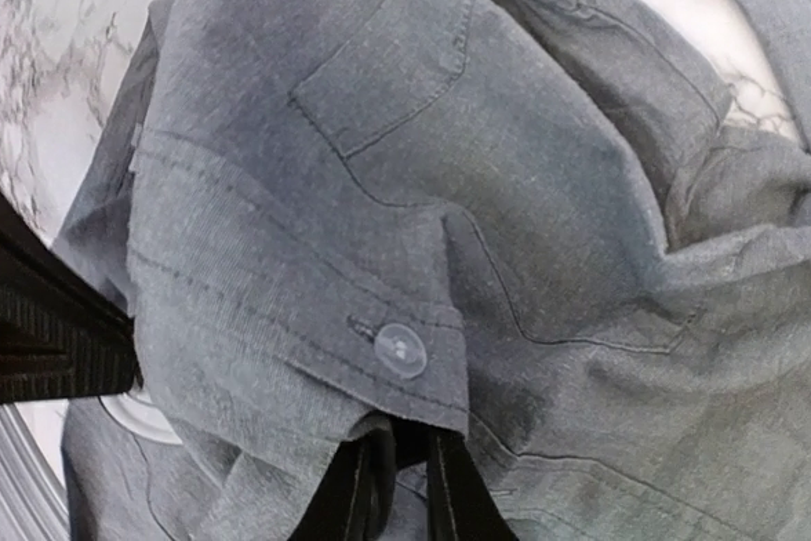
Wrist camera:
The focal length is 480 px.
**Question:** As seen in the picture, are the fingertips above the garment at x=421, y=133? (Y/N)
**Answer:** N.

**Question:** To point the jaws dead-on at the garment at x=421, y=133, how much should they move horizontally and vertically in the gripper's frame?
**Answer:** Right by 0.4 in, up by 1.7 in.

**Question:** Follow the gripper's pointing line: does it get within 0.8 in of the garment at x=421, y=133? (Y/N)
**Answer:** N.

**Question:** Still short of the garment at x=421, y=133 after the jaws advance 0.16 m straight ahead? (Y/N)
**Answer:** N.

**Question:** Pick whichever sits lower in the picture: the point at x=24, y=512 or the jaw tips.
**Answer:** The point at x=24, y=512.

